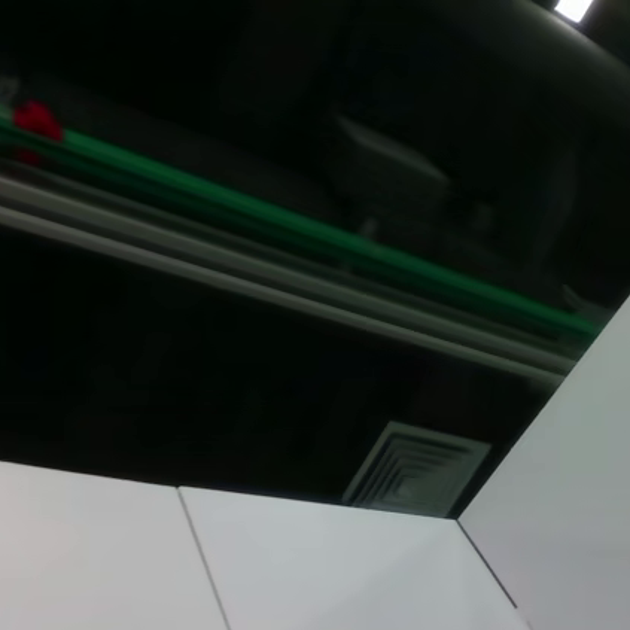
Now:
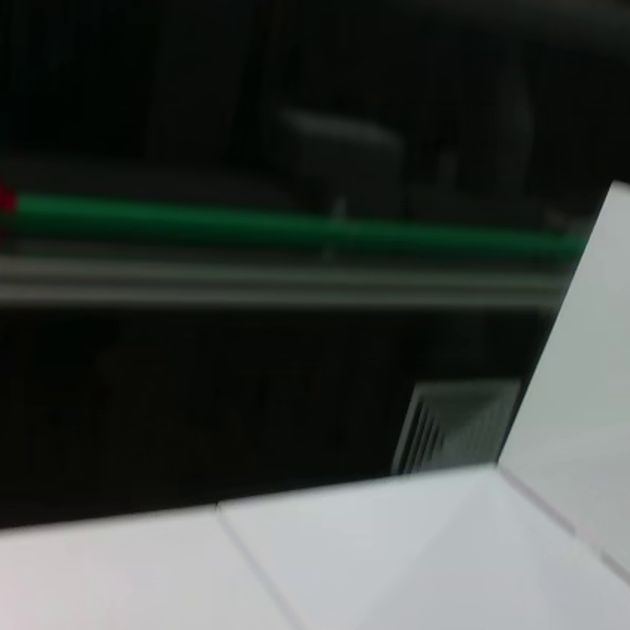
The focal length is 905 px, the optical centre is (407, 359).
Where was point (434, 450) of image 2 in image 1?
[388, 491]
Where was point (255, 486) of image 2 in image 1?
[208, 474]
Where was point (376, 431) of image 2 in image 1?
[341, 453]
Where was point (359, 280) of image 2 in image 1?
[367, 303]
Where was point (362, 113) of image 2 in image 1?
[415, 146]
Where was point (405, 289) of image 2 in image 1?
[409, 324]
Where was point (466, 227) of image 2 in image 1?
[484, 281]
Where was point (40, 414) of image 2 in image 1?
[21, 346]
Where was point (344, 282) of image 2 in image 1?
[353, 301]
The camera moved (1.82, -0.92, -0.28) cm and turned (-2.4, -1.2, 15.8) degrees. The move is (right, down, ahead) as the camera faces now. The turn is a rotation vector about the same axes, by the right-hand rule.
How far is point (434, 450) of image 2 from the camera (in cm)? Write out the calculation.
Match in image 1: (388, 491)
Lens distortion: small
Without the rotation = (388, 491) rotated by (2.4, 1.2, -15.8) degrees = (438, 451)
Shift in x = 438 - 434 = 4 px, too small to triangulate
Estimated depth ≈ 276.5 cm
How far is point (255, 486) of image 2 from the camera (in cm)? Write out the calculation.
Match in image 1: (208, 474)
Lens distortion: small
Without the rotation = (208, 474) rotated by (2.4, 1.2, -15.8) degrees = (262, 482)
Shift in x = 262 - 255 = 7 px, too small to triangulate
Estimated depth ≈ 250.1 cm
